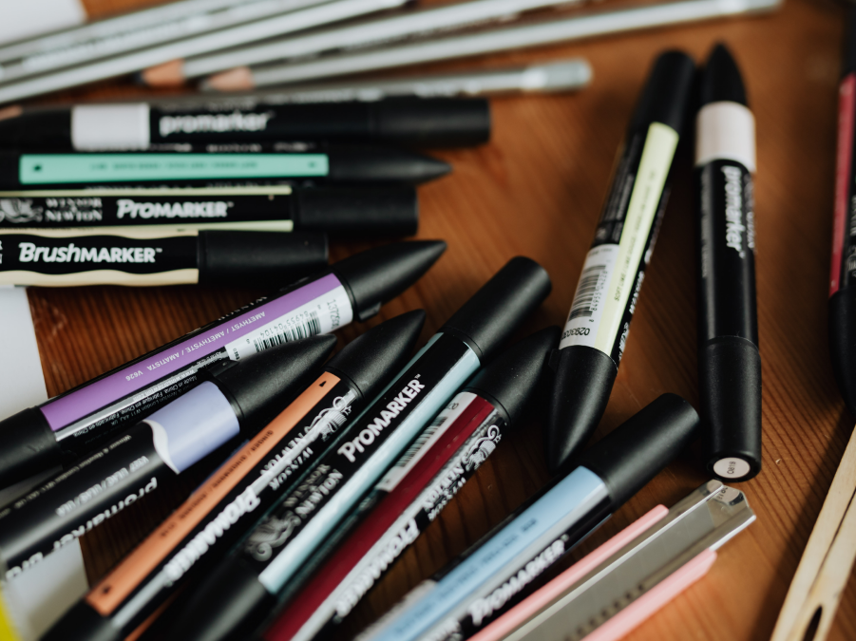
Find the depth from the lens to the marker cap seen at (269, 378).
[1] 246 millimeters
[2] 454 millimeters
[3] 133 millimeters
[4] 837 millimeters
[1] 246 millimeters
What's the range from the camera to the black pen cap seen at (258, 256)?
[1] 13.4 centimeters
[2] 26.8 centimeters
[2] 26.8 centimeters
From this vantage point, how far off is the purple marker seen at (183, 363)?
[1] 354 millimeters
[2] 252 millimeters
[2] 252 millimeters
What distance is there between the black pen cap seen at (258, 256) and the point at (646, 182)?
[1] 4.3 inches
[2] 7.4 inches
[1] 4.3 inches
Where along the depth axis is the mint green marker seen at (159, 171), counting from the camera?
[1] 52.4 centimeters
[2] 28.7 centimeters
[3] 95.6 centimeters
[2] 28.7 centimeters
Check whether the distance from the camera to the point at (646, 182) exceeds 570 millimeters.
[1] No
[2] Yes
[1] No
